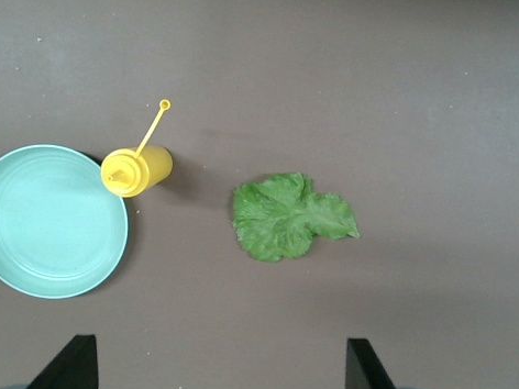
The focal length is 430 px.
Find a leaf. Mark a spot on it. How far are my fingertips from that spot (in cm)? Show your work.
Where the fingertips would meet: at (225, 347), depth ≈ 16.4 cm
Leaf: at (278, 212), depth ≈ 55.4 cm
Forward = object depth − fingertip depth = 55.4 − 16.4 = 39.0 cm
Right of the fingertips ≈ 4.4 cm
Down from the fingertips ≈ -3.4 cm
Total distance = √(forward² + right² + down²) = √(39.0² + 4.4² + (-3.4)²) = 39.4 cm
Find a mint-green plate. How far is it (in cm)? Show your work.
Position in the image: (48, 226)
Opposite edges: (2, 157), (93, 287)
Apparent size = √((93 − 2)² + (287 − 157)²) = 159 px
True size ≈ 19.8 cm
Distance from the camera = focal length × true size ÷ apparent size = 430 × 19.8 ÷ 159 = 53.5 cm
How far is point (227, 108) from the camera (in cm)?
54.4
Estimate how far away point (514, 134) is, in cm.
55.5
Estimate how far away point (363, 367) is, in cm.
12.6
